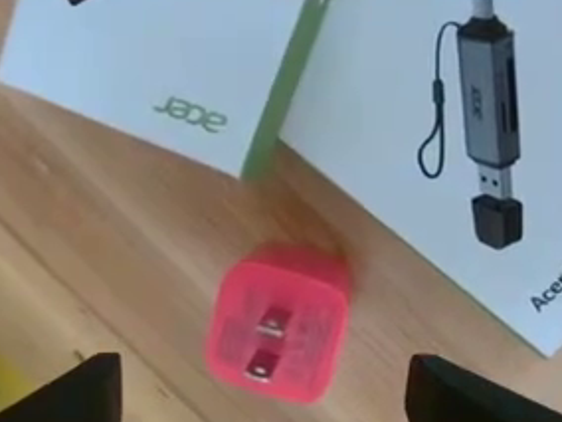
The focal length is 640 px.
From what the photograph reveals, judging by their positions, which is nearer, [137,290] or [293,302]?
[293,302]

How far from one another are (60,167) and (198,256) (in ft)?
0.181

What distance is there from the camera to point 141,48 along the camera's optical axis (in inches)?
6.66

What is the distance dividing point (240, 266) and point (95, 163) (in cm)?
7.2

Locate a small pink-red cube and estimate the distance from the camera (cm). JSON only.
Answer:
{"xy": [276, 323], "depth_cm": 16.3}

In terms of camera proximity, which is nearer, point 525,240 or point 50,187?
point 525,240

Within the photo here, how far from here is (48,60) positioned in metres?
0.178

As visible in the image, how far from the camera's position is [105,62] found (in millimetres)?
172

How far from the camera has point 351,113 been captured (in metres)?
0.176

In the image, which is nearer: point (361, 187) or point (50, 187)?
point (361, 187)

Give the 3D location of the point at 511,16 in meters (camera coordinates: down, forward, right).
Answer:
(-0.047, 0.167, 0.055)

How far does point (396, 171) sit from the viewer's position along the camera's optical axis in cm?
17.6

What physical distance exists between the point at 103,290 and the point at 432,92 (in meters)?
0.120

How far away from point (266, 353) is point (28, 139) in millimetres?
111

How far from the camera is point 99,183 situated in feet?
0.679

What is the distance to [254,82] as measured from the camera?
6.34 inches

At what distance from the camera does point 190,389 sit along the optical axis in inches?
8.28

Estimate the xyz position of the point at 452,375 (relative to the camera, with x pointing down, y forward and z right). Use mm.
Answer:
(24, 96, 25)
